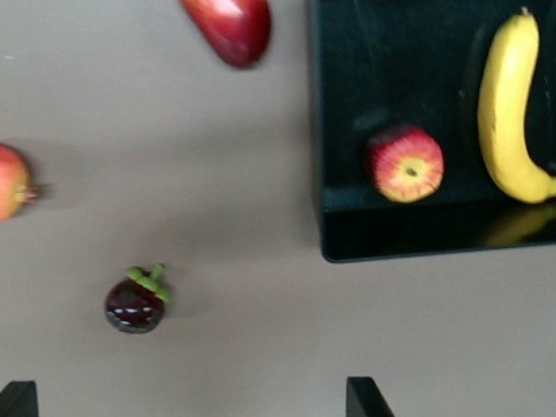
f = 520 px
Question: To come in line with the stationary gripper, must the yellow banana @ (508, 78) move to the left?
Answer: Yes.

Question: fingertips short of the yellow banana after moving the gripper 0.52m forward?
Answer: No.

